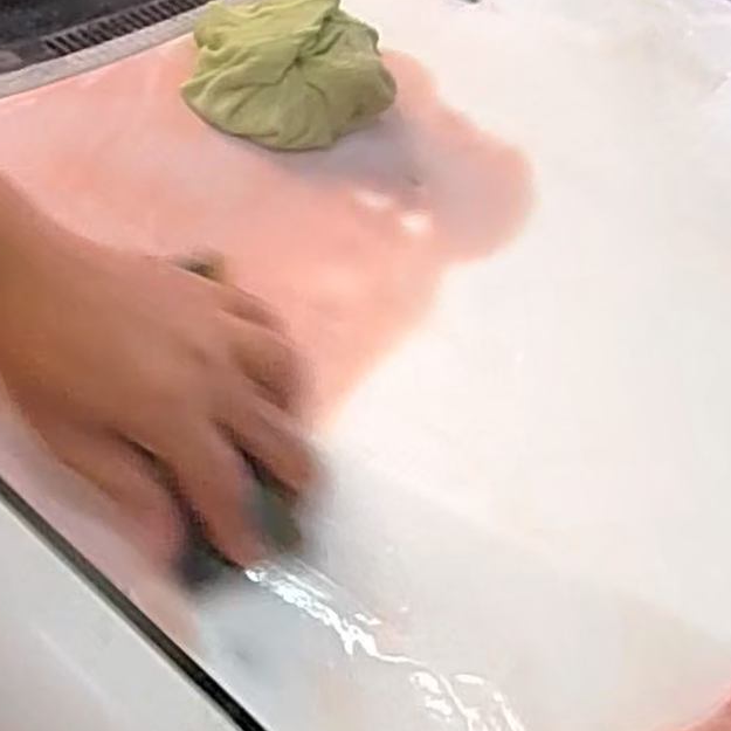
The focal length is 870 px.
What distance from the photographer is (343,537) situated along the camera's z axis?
0.393 metres

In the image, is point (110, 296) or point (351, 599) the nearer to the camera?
point (110, 296)

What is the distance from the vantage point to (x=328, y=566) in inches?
15.19

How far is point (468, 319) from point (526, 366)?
1.46 inches

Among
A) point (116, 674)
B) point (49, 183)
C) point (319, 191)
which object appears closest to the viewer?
point (116, 674)

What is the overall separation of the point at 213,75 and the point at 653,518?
0.327 m

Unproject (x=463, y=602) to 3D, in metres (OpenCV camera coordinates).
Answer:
(0.038, 0.098, 0.403)

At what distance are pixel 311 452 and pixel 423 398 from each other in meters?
0.089

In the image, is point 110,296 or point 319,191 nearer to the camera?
point 110,296

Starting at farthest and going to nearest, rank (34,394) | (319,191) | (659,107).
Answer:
1. (659,107)
2. (319,191)
3. (34,394)

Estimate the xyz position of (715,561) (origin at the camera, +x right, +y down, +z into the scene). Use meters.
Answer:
(0.155, 0.085, 0.448)

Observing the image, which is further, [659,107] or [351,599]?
[659,107]

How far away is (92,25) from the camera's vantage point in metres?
0.520

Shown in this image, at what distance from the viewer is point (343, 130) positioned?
508mm

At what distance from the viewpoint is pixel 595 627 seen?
1.363 feet

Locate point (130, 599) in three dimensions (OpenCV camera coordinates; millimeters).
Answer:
(-99, 95, 370)

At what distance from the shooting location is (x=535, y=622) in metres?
0.409

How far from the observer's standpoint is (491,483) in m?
0.428

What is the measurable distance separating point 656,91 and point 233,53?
32.7 centimetres

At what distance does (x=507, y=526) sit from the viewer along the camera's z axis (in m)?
0.421

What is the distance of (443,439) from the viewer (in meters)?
0.433

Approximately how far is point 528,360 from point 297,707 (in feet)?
0.668

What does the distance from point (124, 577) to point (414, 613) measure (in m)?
0.123
